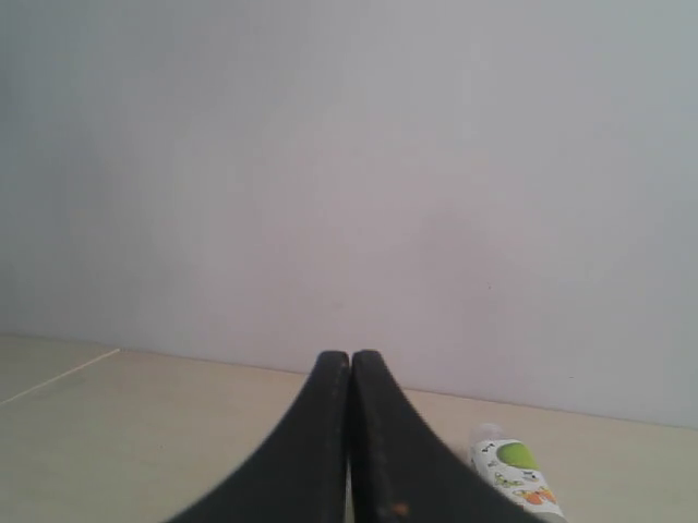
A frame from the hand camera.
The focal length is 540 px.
Input: What's the range from the camera to point (x=38, y=262)?
Output: The camera is 104.3 cm from point (x=38, y=262).
Input: What's the 3D distance point (x=357, y=255) to point (x=525, y=299)?
Output: Just about 23.2 cm.
Input: Could you tell me how far apart point (x=260, y=275) and point (x=38, y=262) really are?
Output: roughly 50.0 cm
Input: the depth at point (x=357, y=255)?
Output: Looks like 76.4 cm.
Input: Point (x=325, y=87) is how far from the camera?
Output: Close to 71.4 cm.
